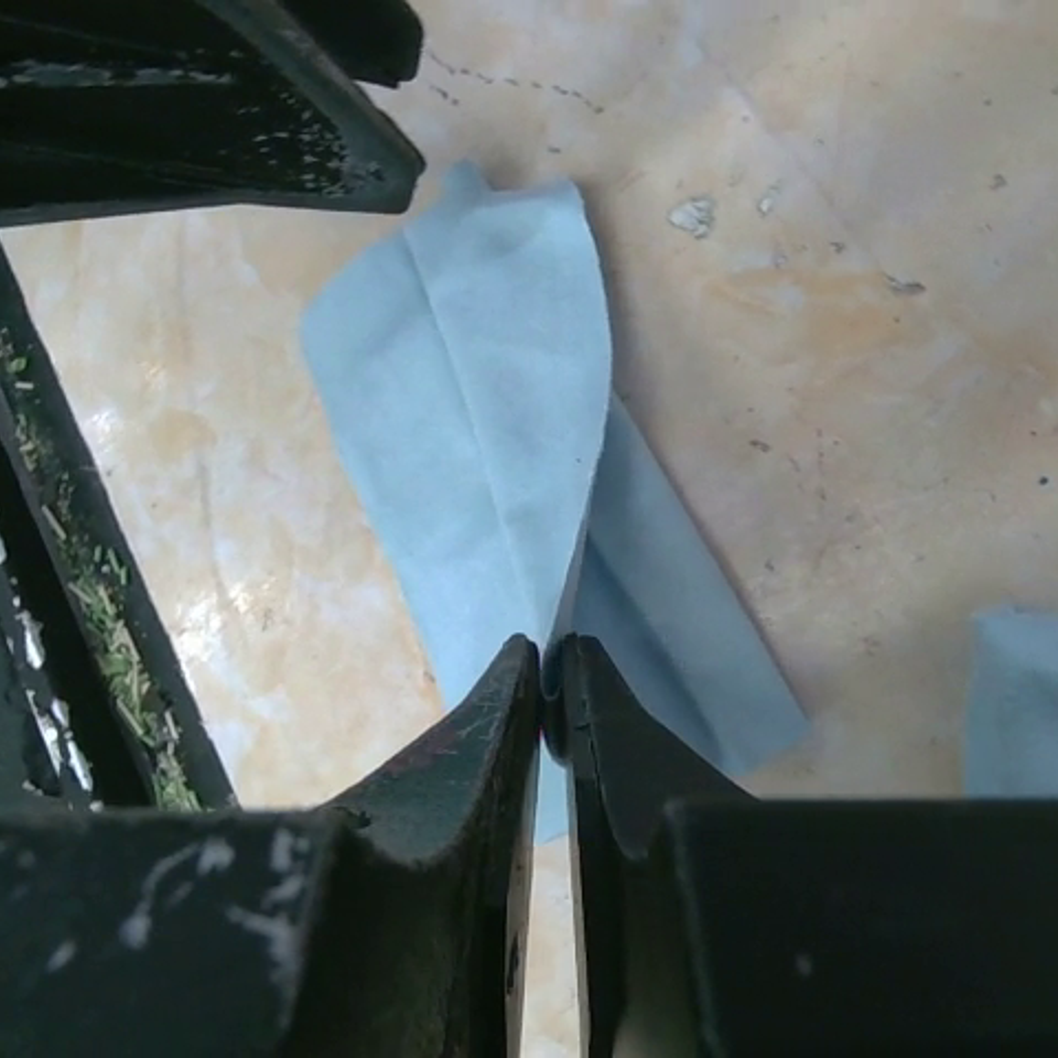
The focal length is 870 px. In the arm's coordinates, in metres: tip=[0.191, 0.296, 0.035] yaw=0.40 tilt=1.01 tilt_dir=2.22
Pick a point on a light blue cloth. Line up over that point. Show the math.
Light blue cloth: at (525, 512)
Going straight down, the gripper lands at: (606, 648)
Offset right in the image ~ -0.015 m
Offset up in the image ~ 0.027 m
Image right, in the arm's axes = (cos(yaw), sin(yaw)) = (cos(0.40), sin(0.40)) = (0.921, 0.389)
Image up, in the arm's axes = (-sin(yaw), cos(yaw)) = (-0.389, 0.921)
Move = offset right * image right + offset up * image up = -0.015 * (0.921, 0.389) + 0.027 * (-0.389, 0.921) = (-0.024, 0.019) m
Goal = tip + move = (0.191, 0.296) + (-0.024, 0.019) = (0.167, 0.315) m
Length of the move = sqrt((-0.024)**2 + 0.019**2) = 0.031 m
Already lined up (within 0.02 m)? 0.031 >= 0.02, so no
